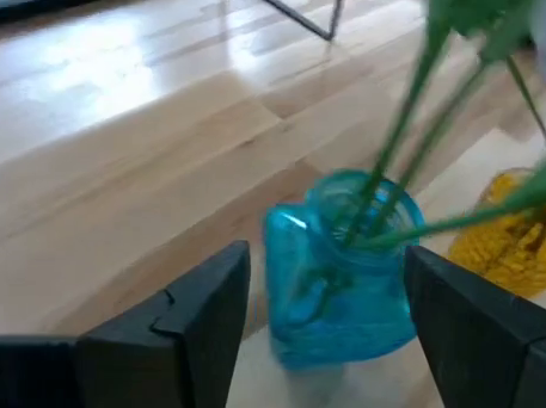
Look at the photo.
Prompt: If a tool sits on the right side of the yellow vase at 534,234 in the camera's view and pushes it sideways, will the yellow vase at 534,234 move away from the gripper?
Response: no

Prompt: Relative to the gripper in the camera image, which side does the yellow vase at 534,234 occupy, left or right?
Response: right

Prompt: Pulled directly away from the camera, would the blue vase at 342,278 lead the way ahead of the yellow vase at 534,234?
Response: no

